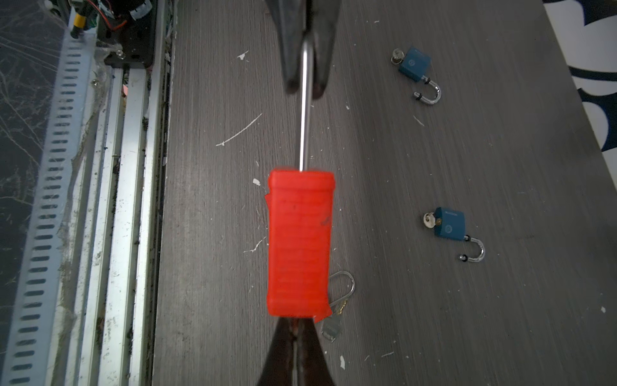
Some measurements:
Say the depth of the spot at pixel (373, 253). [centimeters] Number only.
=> 28.7
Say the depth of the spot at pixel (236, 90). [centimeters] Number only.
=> 32.1
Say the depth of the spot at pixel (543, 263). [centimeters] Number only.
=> 31.3
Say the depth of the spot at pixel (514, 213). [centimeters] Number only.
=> 32.6
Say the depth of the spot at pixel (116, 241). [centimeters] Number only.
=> 25.6
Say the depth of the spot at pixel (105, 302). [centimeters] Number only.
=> 24.7
